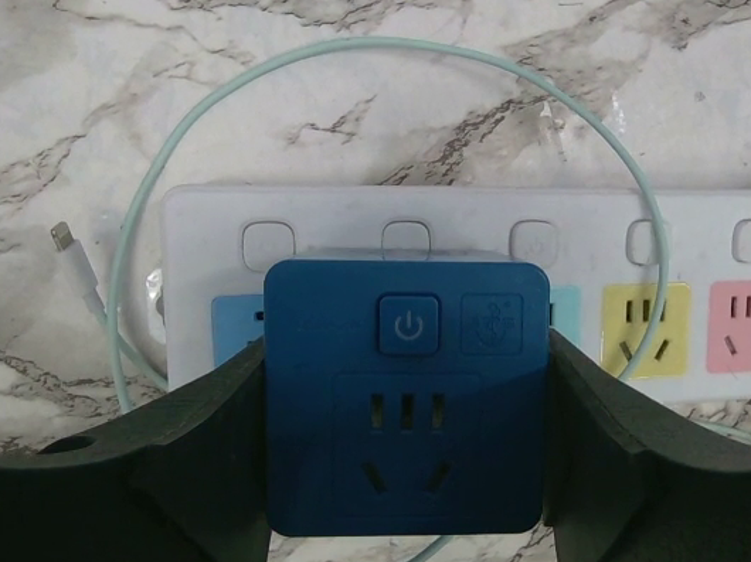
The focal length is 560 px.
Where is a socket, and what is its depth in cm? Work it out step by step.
Location: (750, 309)
Endpoints: (748, 281), (748, 371)
Span in pixels = 371 − 281 = 90 px
Real span ≈ 3.4 cm
Depth = focal length × real span / span in pixels = 560 × 3.4 / 90 = 21.2 cm
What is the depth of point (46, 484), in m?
0.05
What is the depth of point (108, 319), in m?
0.19
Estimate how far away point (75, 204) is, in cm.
18.1
